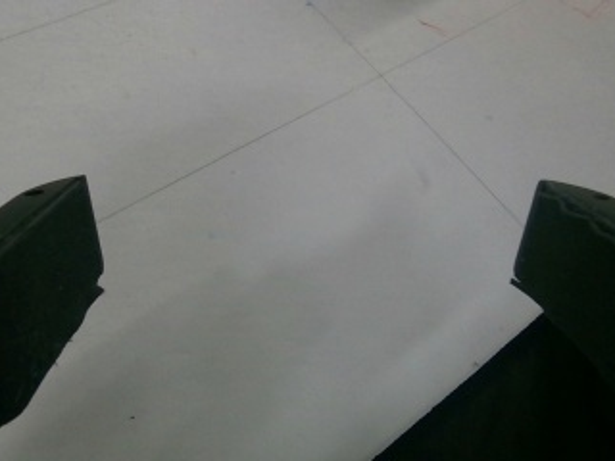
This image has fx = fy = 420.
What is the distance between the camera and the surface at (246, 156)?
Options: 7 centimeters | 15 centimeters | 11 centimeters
15 centimeters
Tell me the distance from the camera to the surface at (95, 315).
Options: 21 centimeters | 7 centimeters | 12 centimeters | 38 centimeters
12 centimeters
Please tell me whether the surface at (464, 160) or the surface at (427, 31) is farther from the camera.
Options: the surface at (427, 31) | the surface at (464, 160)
the surface at (427, 31)
